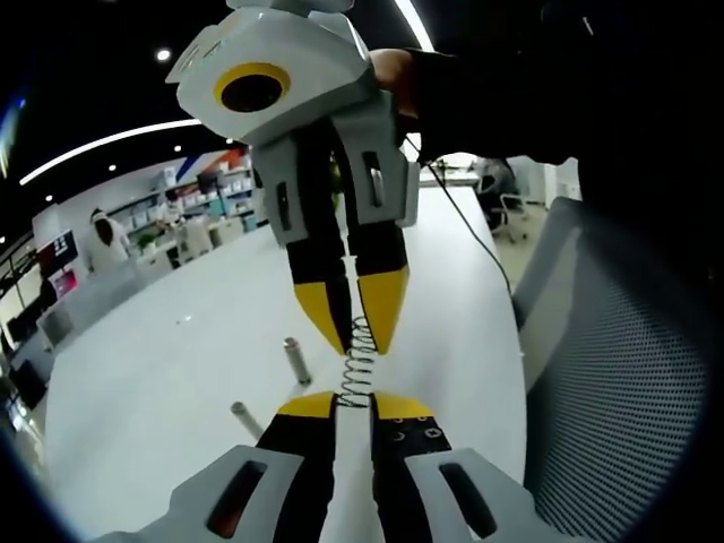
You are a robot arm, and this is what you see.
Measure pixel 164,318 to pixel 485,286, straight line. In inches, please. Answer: roughly 26.8 in
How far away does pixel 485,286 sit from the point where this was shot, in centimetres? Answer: roughly 34.4 cm
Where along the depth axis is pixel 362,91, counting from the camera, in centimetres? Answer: roughly 8.2 cm
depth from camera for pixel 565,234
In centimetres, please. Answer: roughly 21.4 cm
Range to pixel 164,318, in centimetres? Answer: roughly 42.9 cm
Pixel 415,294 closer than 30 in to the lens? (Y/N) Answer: Y
